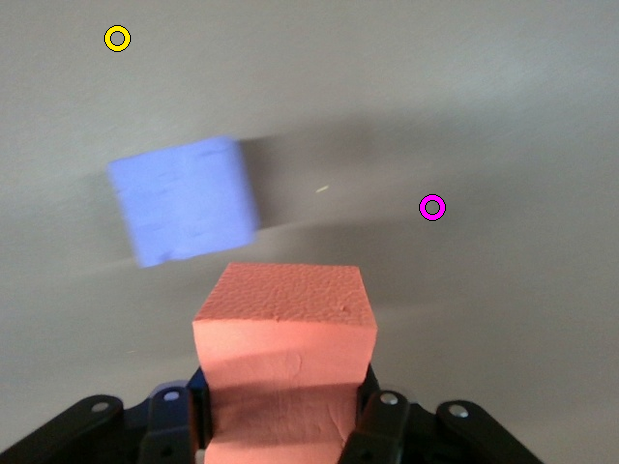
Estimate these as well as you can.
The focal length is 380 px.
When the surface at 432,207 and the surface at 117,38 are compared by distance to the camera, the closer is the surface at 117,38.
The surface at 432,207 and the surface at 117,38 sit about 23 centimeters from each other.
